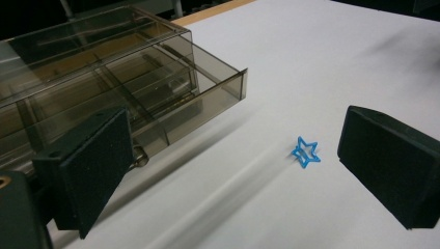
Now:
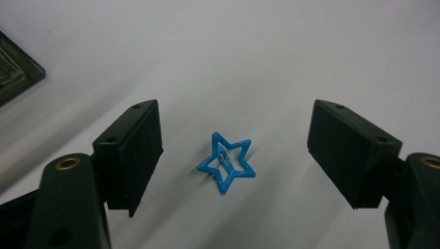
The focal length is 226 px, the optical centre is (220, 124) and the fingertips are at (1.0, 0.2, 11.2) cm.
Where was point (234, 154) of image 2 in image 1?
[308, 149]
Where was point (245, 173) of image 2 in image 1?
[315, 160]
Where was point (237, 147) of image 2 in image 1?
[310, 145]
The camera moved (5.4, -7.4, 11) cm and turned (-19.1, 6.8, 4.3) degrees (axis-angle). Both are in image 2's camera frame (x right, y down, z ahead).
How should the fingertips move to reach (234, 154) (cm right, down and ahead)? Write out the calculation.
Match in image 1: (308, 149)
Lens distortion: small
Corrected for the turn = (308, 149) rotated by (19.1, -6.8, -4.3) degrees = (279, 68)
Parallax in y = 68 - 154 = -86 px
Pixels from centre = 68 - 124 = -56 px
Depth = (focal length * move down - pixels from centre * move ahead) / parallax = (226 * (-7.4) - (-56) * 11) / (-86) = (-1672.4 - (-616)) / (-86) = -1056.4 / (-86) = 12.3 cm
Right of the camera = (x - centre x) * depth / focal length = (234 - 220) * 12.3 / 226 = 0.8 cm
Down from the camera = (y - centre y) * depth / focal length = (154 - 124) * 12.3 / 226 = 1.6 cm
Offset = (right, down, depth) - fingertips = (0.8, 1.6, 12.3) - (1.0, 0.2, 11.2) = (-0.2, 1.4, 1.1) cm
Is that point where the fingertips would close? maybe
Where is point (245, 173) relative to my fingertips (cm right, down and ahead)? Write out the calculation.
Match in image 1: (315, 160)
Lens distortion: small
Corrected for the turn = (315, 160) rotated by (19.1, -6.8, -4.3) degrees = (285, 78)
Parallax in y = 78 - 173 = -95 px
Pixels from centre = 78 - 124 = -46 px
Depth = (focal length * move down - pixels from centre * move ahead) / parallax = (226 * (-7.4) - (-46) * 11) / (-95) = (-1672.4 - (-506)) / (-95) = -1166.4 / (-95) = 12.3 cm
Right of the camera = (x - centre x) * depth / focal length = (245 - 220) * 12.3 / 226 = 1.4 cm
Down from the camera = (y - centre y) * depth / focal length = (173 - 124) * 12.3 / 226 = 2.7 cm
Offset = (right, down, depth) - fingertips = (1.4, 2.7, 12.3) - (1.0, 0.2, 11.2) = (0.4, 2.5, 1.1) cm
Is that point where the fingertips would close? no
